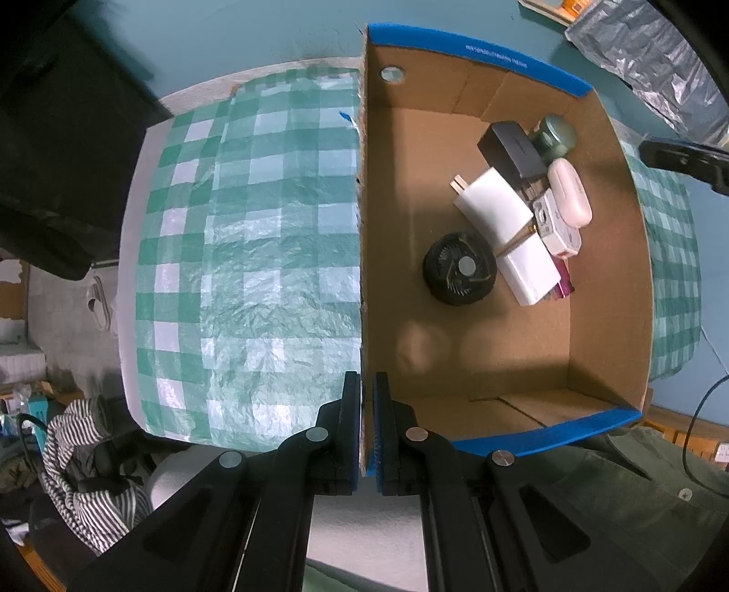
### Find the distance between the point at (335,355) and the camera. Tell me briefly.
Along the camera's viewing axis, the point at (335,355) is 238 millimetres out.

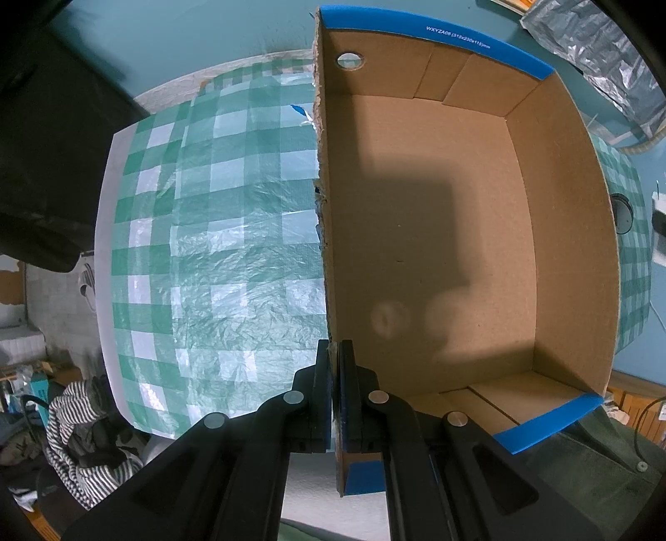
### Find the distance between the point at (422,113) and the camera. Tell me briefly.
Along the camera's viewing axis, the point at (422,113) is 207 millimetres out.

